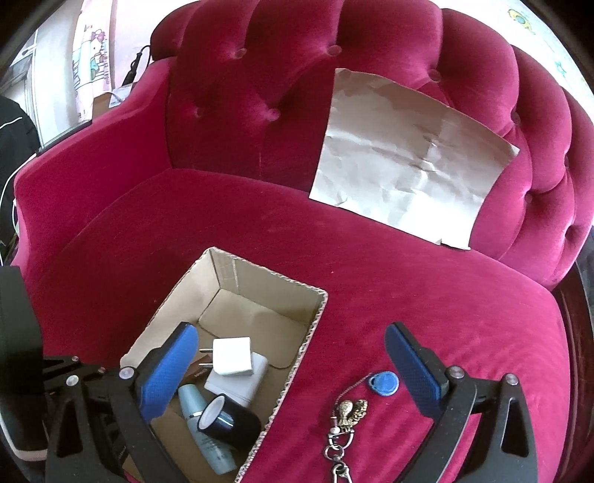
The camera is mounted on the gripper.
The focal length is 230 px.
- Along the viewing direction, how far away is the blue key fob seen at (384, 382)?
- About 193 mm
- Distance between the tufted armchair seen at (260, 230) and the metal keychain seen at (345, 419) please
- About 266 mm
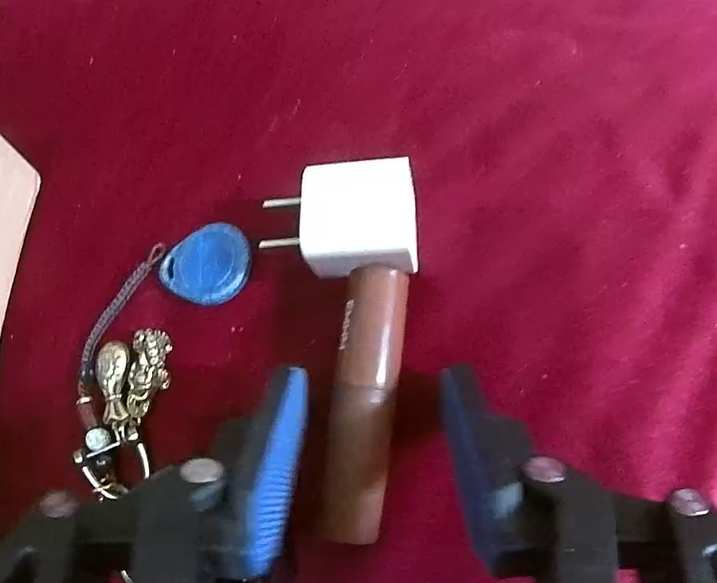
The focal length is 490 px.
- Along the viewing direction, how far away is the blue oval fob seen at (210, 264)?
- About 152 mm
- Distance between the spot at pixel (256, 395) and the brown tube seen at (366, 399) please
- About 37 mm
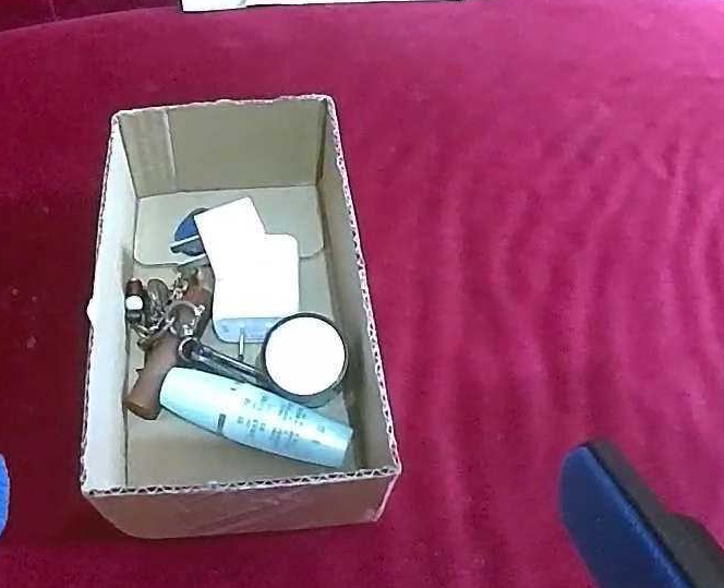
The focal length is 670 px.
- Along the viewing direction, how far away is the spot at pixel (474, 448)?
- About 322 mm
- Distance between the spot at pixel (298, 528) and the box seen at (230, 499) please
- About 57 mm
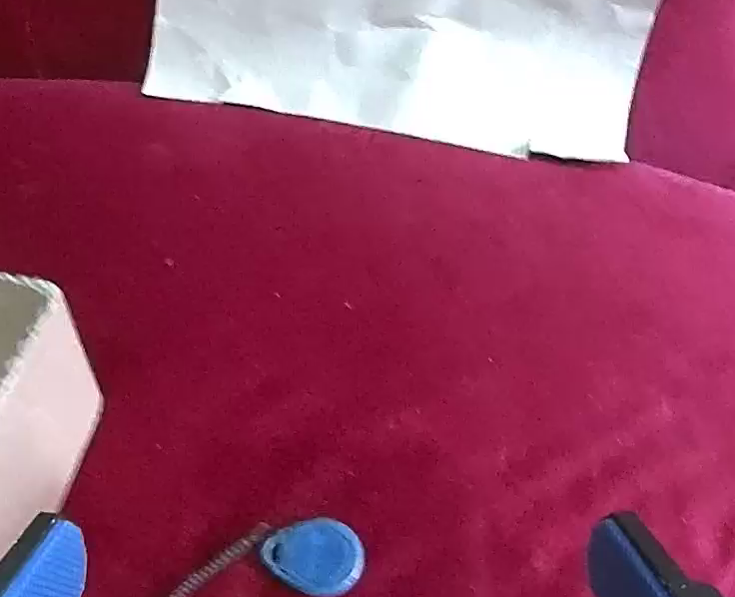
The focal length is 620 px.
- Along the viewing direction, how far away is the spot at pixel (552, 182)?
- About 335 mm
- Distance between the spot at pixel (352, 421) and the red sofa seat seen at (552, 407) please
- About 81 mm
